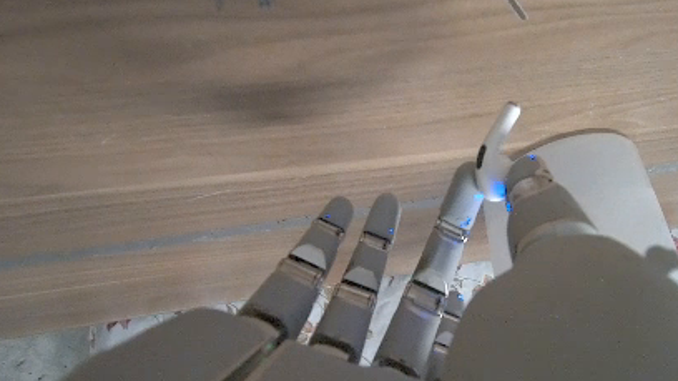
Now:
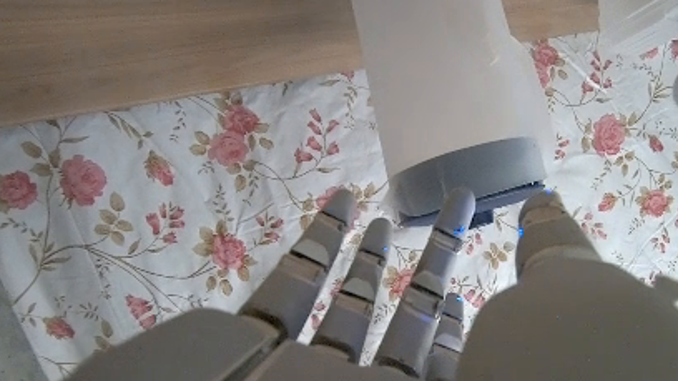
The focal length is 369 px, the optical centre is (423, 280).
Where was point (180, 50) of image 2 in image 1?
hidden
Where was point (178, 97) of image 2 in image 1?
hidden
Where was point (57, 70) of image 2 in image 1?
[190, 285]
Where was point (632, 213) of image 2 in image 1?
out of view
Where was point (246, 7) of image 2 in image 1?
hidden
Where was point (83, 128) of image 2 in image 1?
hidden
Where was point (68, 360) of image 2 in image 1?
out of view
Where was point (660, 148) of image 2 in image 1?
out of view
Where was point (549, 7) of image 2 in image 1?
out of view
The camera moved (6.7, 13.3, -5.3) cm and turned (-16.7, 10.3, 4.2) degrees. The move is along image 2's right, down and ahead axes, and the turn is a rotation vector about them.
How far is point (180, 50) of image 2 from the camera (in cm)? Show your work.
Same point in image 1: hidden, so can't triangulate
Depth ≈ 45.6 cm
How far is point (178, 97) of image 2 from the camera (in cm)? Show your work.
Same point in image 1: hidden, so can't triangulate
Depth ≈ 56.4 cm
